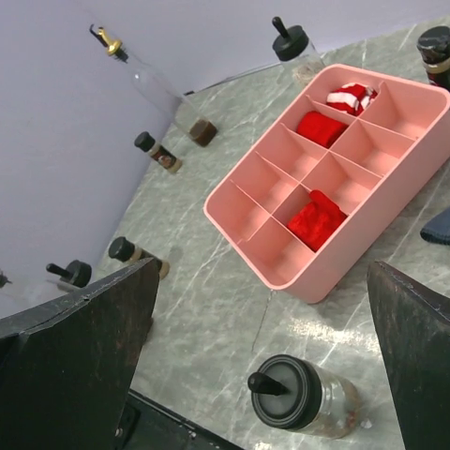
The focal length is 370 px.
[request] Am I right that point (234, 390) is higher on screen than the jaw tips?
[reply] No
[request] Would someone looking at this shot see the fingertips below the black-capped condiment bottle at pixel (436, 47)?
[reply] Yes
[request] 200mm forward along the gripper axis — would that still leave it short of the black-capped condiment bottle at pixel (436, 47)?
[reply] Yes
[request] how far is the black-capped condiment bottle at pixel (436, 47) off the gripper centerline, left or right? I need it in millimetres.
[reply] Right by 196mm
